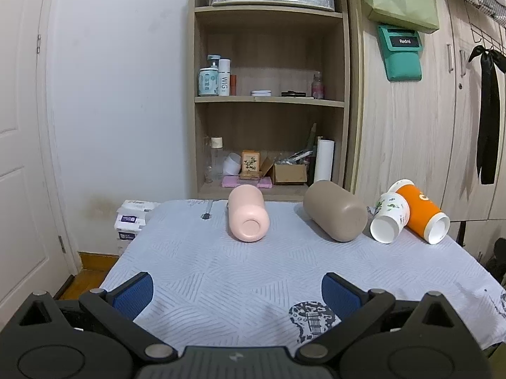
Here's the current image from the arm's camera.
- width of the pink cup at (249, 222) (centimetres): 5.5
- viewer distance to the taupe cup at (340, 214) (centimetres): 37.3
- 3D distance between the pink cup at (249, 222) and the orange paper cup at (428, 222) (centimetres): 31.9
